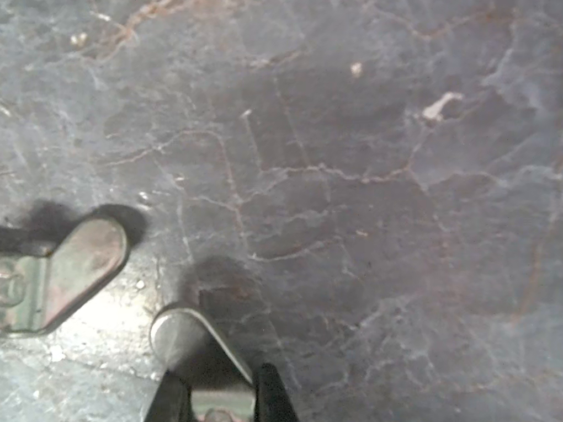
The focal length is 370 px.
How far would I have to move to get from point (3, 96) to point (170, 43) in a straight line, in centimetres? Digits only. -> 4
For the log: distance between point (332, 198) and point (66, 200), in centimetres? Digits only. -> 7
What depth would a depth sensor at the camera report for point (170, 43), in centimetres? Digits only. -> 8
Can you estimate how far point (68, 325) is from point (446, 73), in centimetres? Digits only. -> 11
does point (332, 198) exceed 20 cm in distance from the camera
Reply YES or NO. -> NO
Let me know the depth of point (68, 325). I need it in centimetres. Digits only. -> 10
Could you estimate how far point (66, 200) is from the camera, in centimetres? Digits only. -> 9
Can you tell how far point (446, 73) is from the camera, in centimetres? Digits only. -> 9
